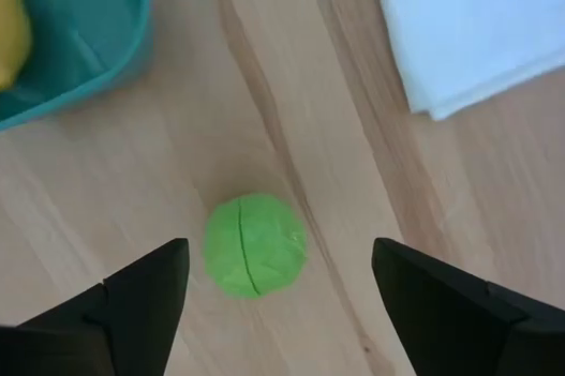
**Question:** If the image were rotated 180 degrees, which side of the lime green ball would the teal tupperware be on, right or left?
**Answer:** right

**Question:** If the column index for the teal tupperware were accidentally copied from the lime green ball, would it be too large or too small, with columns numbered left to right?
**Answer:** too large

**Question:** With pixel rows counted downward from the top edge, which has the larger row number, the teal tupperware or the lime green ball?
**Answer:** the lime green ball

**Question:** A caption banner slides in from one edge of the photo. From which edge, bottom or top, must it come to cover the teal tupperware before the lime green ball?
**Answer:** top

